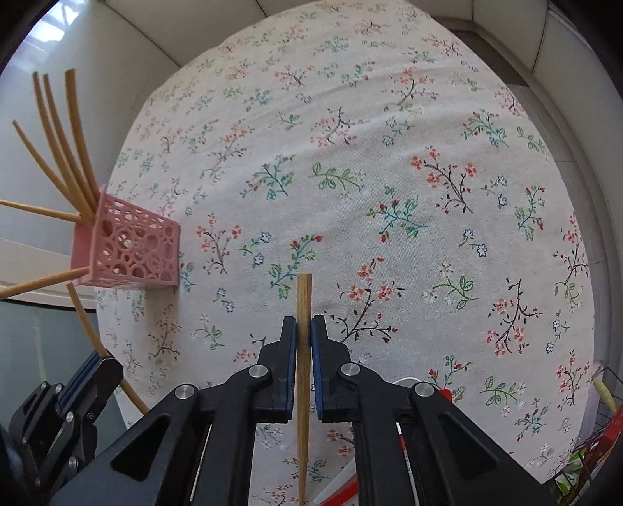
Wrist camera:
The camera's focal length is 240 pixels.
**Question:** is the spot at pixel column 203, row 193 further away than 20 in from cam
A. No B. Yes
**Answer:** A. No

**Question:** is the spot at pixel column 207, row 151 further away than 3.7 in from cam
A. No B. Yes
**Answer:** B. Yes

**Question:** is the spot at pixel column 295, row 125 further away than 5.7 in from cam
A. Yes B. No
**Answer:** A. Yes

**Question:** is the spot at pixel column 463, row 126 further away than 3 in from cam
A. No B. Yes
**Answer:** B. Yes

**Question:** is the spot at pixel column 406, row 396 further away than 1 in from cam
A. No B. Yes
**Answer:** B. Yes

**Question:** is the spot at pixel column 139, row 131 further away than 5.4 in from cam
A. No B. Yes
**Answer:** B. Yes

